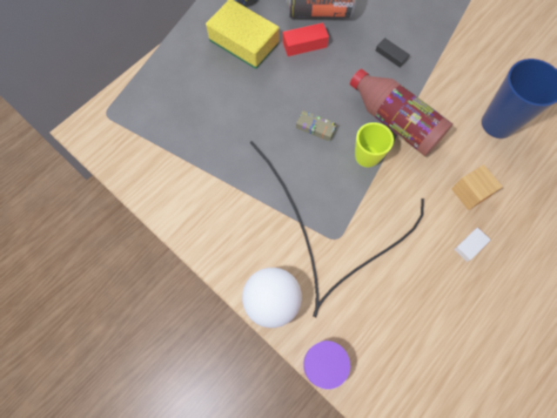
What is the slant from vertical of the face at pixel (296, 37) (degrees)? 90
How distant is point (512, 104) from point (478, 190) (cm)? 12
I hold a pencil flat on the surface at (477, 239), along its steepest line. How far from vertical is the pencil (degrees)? 90
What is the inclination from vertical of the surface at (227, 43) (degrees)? 1
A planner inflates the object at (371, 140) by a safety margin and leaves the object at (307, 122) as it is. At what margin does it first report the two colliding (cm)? 4
